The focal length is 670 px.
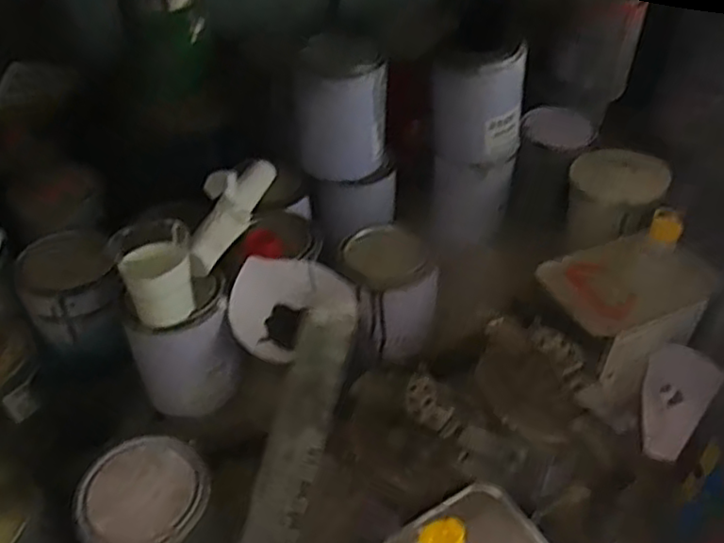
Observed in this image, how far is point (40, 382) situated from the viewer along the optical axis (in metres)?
0.667

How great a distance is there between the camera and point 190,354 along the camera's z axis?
648 mm

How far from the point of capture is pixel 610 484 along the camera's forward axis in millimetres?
593

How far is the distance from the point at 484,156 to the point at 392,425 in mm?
378

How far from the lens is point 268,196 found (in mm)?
753

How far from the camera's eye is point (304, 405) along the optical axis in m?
0.397

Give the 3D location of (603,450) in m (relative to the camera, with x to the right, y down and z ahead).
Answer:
(0.209, 0.154, 0.574)

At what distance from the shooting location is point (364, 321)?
2.222 feet

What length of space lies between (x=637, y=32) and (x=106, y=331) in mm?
738

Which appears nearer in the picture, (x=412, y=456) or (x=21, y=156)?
(x=412, y=456)

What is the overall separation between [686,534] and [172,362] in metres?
0.478

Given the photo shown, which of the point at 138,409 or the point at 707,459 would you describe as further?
the point at 138,409

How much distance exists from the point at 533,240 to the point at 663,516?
388 mm

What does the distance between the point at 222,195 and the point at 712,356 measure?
52.4 cm

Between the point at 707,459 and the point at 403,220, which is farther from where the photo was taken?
the point at 403,220

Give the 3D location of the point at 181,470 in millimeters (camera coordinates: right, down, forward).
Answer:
(-150, 166, 553)

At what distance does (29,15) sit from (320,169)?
38.7cm

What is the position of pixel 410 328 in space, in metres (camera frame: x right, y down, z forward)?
(0.052, 0.061, 0.710)

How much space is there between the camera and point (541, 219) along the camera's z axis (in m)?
0.849

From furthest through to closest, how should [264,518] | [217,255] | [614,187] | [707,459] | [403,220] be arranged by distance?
[403,220] > [614,187] > [217,255] > [707,459] > [264,518]

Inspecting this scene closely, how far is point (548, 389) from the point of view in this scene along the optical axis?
0.582 m

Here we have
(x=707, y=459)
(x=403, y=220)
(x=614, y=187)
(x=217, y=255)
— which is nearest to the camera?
(x=707, y=459)

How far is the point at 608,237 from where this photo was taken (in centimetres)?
77.9
